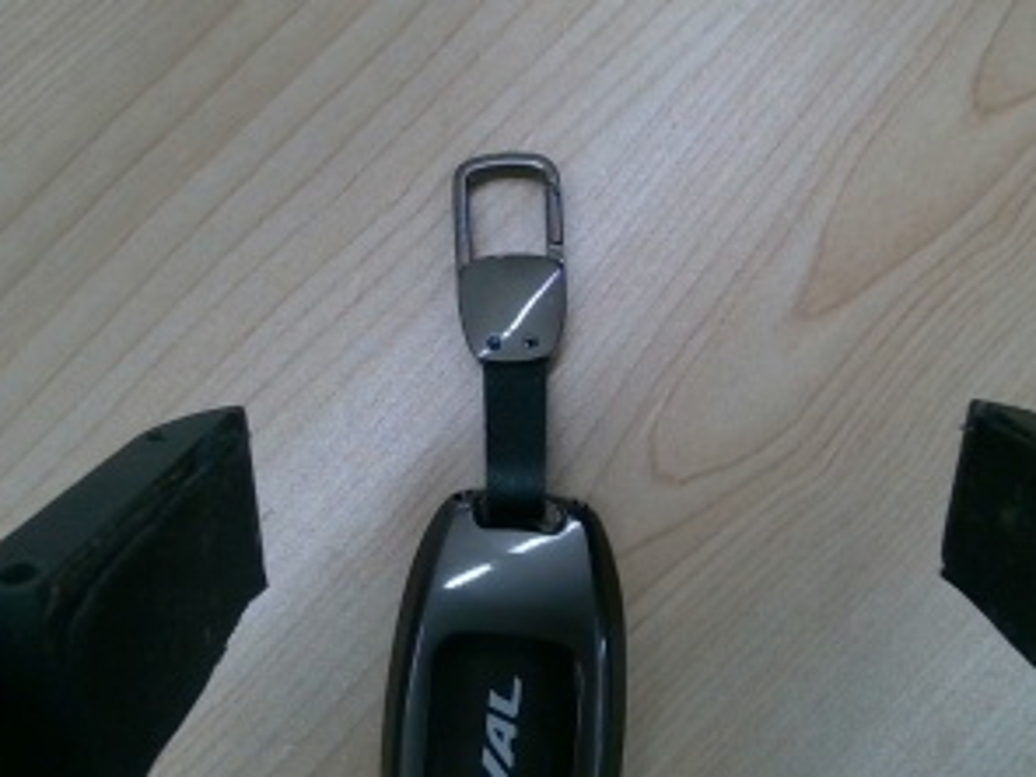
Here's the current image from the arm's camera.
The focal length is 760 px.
Q: Wider than 9 mm? I mean the small shiny metal clasp @ <512, 285>. Return JSON.
A: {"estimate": true}
Q: In this picture, how far from the camera is the key fob @ <502, 740> in mm? A rough figure will do. Return JSON.
A: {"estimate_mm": 131}
Q: Work out how far the small shiny metal clasp @ <512, 285> is from the camera's viewpoint. Give it in mm. A rough figure will do. Return JSON.
A: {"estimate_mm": 143}
